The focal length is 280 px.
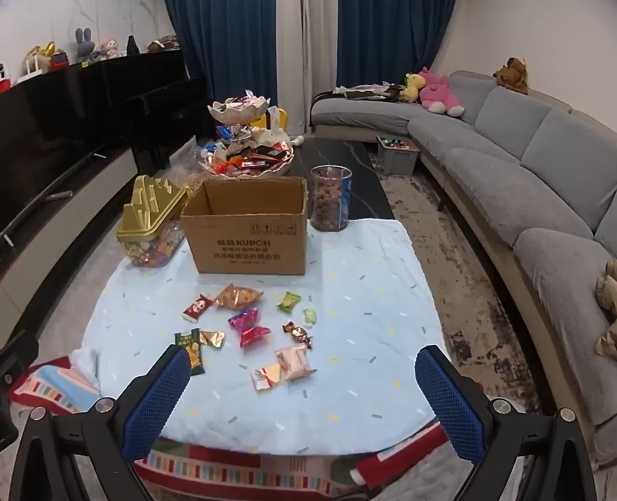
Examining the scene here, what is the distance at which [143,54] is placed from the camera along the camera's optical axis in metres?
1.538

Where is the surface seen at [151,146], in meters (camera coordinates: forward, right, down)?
(1.858, -1.251, -0.857)

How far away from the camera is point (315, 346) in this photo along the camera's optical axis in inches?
17.07

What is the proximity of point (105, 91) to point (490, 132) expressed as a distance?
2715 millimetres

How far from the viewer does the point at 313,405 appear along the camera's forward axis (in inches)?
13.92

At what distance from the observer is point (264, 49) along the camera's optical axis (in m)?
2.140

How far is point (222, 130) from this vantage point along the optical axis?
3.571 feet

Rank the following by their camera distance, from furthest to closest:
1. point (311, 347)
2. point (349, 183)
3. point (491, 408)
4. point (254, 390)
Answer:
point (349, 183) > point (311, 347) > point (254, 390) > point (491, 408)

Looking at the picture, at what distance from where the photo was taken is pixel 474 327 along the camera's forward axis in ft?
2.921

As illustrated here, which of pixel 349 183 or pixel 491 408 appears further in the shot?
pixel 349 183

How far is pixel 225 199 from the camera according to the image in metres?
0.604

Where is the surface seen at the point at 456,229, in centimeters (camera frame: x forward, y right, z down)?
(136.6, 81.5, -12.3)

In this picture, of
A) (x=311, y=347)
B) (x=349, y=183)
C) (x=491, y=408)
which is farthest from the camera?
(x=349, y=183)

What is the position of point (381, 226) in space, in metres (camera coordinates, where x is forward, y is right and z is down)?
(0.685, 0.186, -0.062)

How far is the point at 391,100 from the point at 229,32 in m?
1.687

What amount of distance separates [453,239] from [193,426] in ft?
4.524

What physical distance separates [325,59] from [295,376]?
283.2 centimetres

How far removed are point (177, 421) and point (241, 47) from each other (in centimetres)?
291.1

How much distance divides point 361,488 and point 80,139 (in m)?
2.202

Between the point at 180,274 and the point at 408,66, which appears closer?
the point at 180,274

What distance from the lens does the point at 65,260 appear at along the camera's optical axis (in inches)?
40.55

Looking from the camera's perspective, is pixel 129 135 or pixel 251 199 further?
pixel 129 135

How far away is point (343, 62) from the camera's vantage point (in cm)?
227.7
